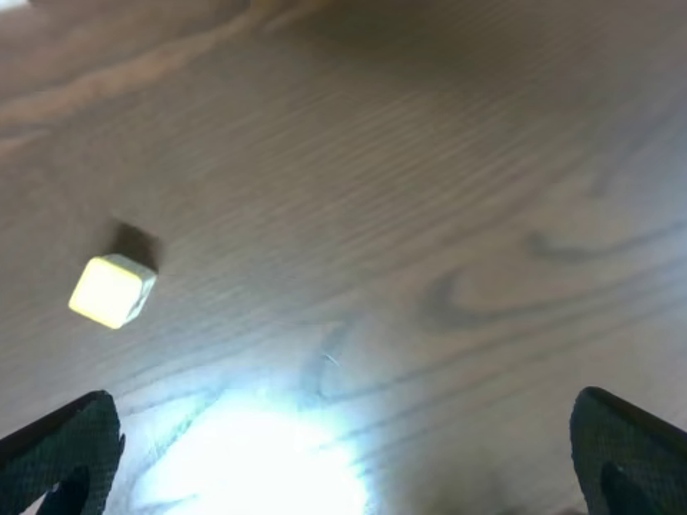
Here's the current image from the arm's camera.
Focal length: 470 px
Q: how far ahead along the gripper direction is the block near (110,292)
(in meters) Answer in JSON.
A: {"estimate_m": 0.145}
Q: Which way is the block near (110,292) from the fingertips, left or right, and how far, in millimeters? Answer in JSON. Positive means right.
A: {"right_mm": -123}
